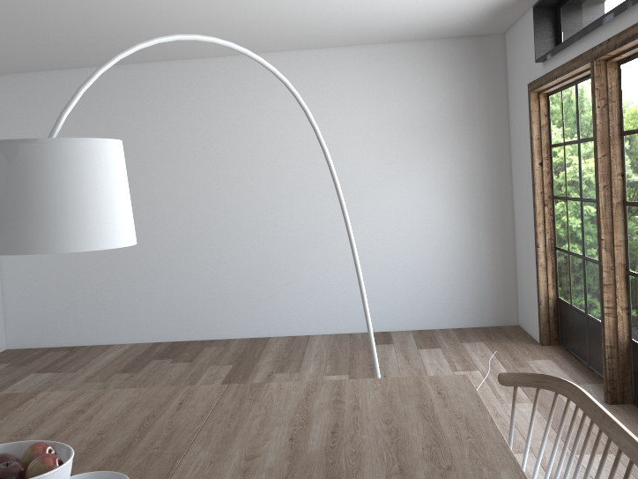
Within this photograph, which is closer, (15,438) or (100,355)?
(15,438)

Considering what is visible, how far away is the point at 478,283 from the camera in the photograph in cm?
776

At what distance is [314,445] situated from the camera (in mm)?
2312

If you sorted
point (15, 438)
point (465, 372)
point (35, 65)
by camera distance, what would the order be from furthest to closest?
point (35, 65) > point (465, 372) > point (15, 438)

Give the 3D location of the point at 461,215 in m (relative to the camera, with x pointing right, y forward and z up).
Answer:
(1.39, 7.72, 0.24)

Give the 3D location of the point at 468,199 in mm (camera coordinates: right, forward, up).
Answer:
(1460, 7705, 390)

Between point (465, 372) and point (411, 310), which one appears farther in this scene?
point (411, 310)

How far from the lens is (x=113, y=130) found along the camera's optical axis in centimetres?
781

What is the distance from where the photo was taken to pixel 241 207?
7.81 metres

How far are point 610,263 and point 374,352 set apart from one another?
2.48 metres

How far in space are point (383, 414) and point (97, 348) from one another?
582 centimetres

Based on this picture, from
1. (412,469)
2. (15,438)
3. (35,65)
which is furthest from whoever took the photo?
(35,65)

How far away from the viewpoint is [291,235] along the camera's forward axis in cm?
781

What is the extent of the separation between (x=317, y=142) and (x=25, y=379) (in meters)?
3.49

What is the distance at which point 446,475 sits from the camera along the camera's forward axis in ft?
6.67

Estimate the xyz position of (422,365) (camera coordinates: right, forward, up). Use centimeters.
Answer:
(84, 635, -102)

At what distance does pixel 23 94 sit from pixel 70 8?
2.83 metres

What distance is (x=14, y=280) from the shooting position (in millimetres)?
7978

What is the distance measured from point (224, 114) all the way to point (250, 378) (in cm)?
285

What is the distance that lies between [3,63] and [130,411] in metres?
5.49

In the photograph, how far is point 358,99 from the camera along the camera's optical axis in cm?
768

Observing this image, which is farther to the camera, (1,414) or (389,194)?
(389,194)

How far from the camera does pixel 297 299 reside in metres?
7.86
